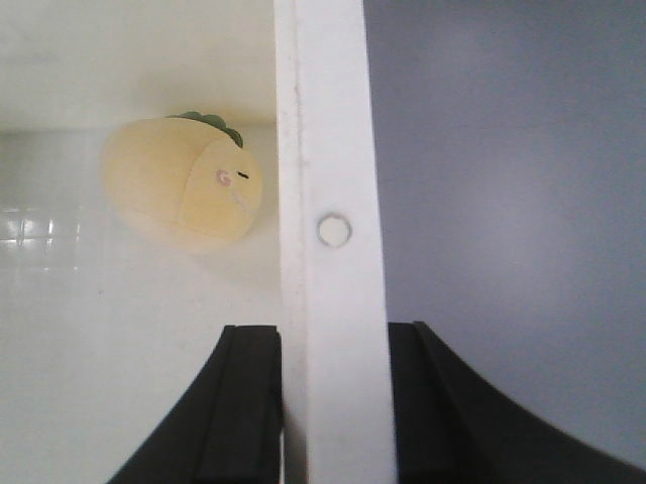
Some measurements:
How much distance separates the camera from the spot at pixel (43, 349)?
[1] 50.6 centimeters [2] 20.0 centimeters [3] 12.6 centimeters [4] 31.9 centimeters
4
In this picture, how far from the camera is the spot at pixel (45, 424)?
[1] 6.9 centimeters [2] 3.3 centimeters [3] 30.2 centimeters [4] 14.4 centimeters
3
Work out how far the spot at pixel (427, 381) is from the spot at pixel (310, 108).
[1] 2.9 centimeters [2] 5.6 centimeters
2
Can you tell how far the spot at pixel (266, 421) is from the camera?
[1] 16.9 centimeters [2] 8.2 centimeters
2
